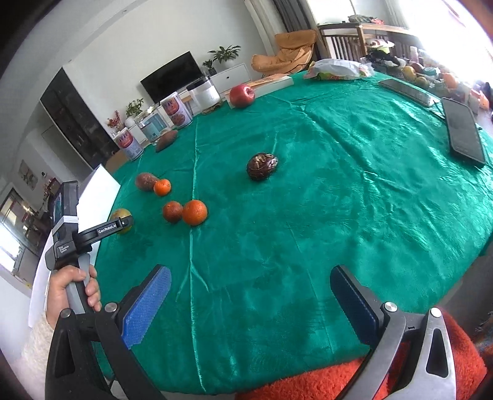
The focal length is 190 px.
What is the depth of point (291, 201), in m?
0.21
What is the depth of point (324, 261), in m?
0.16
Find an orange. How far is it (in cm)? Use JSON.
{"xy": [194, 214], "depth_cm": 23.5}
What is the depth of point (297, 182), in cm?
22.8
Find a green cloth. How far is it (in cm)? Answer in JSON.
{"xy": [367, 190], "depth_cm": 18.1}
